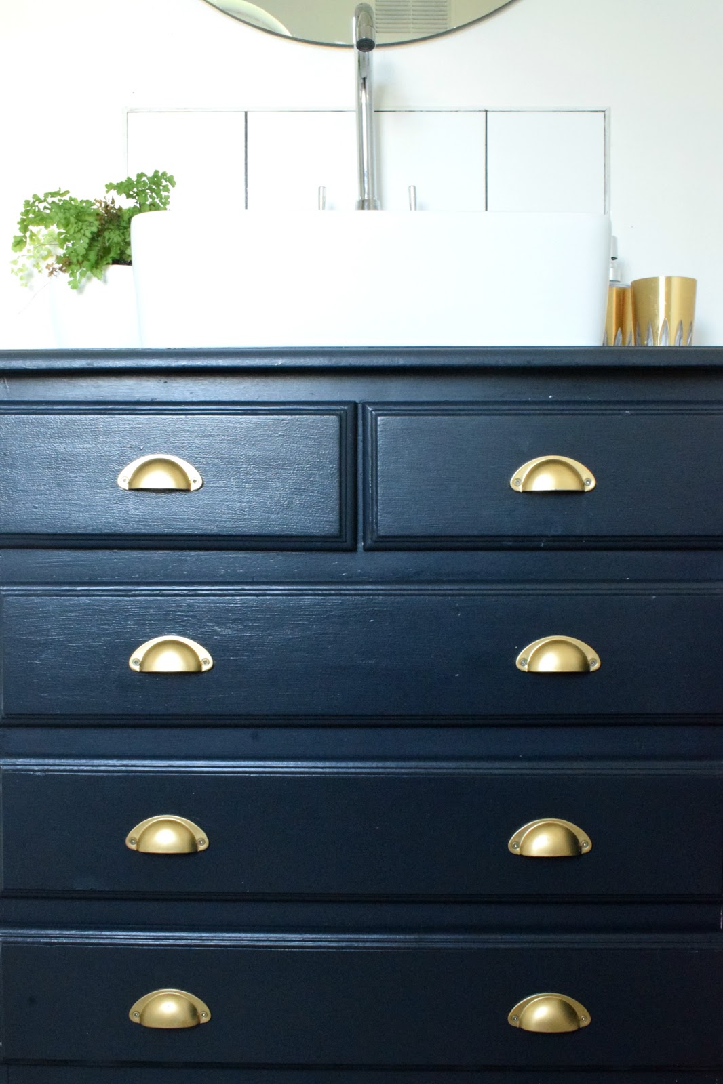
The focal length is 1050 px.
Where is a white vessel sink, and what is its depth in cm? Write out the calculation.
Position in the image: (372, 279)
Edges: (135, 276), (607, 279)
Size in pixels = √((607 - 135)² + (279 - 276)²) = 472 px
True size ≈ 43.8 cm
Distance from the camera = focal length · true size / size in pixels = 1050 · 43.8 / 472 = 97.4 cm
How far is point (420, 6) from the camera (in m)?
1.250
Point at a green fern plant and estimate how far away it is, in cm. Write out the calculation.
Position in the image: (85, 227)
Edges: (11, 265), (173, 184)
Size in pixels = √((173 - 11)² + (265 - 184)²) = 181 px
True size ≈ 19.1 cm
Distance from the camera = focal length · true size / size in pixels = 1050 · 19.1 / 181 = 110.8 cm
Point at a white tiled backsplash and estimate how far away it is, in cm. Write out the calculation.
Position in the image: (404, 158)
Edges: (130, 152), (606, 162)
Size in pixels = √((606 - 130)² + (162 - 152)²) = 476 px
True size ≈ 56.9 cm
Distance from the camera = focal length · true size / size in pixels = 1050 · 56.9 / 476 = 125.5 cm
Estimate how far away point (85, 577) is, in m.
0.931
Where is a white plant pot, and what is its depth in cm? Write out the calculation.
Position in the image: (95, 311)
Edges: (51, 319), (135, 303)
Size in pixels = √((135 - 51)² + (319 - 303)²) = 86 px
True size ≈ 8.9 cm
Distance from the camera = focal length · true size / size in pixels = 1050 · 8.9 / 86 = 108.7 cm
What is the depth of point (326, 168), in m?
1.262
